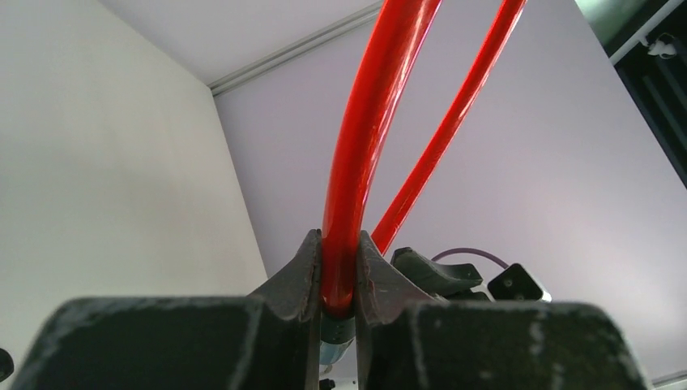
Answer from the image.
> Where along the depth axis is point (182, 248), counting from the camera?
57.1 centimetres
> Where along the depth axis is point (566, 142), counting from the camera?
78.6 centimetres
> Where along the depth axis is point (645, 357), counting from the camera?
70.4 centimetres
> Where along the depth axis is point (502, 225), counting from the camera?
79.1 centimetres
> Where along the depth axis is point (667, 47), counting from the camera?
195.6 centimetres
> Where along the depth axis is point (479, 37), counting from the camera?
85.1 centimetres
